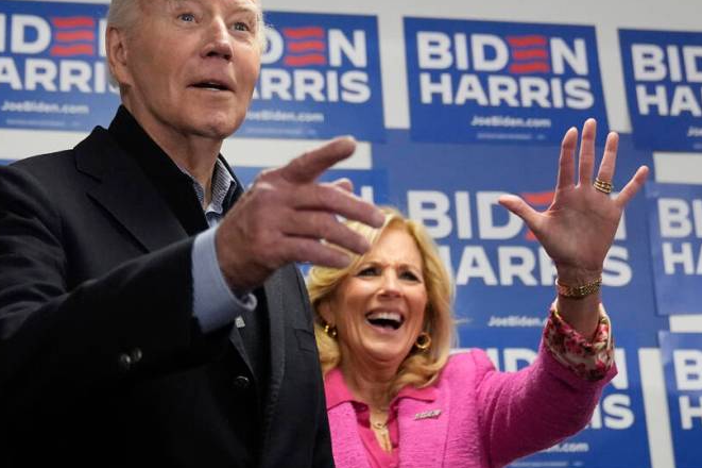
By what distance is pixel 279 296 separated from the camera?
1.46m

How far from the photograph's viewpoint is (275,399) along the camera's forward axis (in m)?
1.31

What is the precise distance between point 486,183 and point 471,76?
0.36m

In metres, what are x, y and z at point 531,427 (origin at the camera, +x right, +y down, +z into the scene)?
(0.35, 0.38, 2.38)

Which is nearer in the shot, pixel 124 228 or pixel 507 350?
pixel 124 228

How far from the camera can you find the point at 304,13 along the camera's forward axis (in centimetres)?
379

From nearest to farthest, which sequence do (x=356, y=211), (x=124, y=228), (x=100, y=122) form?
(x=356, y=211) → (x=124, y=228) → (x=100, y=122)

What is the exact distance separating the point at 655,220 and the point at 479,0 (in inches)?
35.7

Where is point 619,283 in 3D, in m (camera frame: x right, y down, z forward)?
(0.82, 0.15, 3.73)

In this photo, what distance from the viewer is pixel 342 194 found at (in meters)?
1.00

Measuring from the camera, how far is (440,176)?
3.71 meters

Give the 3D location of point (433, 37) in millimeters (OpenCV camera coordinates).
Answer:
(263, -622, 3859)

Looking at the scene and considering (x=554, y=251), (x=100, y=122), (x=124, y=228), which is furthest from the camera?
(x=100, y=122)

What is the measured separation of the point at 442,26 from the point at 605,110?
592mm

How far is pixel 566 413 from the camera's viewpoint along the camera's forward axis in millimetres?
2245

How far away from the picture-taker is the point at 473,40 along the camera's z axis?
389 cm

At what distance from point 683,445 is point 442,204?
3.33 ft

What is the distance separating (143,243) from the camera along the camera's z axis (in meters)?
1.30

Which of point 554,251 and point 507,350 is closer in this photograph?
point 554,251

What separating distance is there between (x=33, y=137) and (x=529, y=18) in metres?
1.63

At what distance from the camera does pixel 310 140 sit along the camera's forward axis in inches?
144

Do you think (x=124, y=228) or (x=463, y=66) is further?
(x=463, y=66)

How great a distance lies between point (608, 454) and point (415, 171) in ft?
3.33
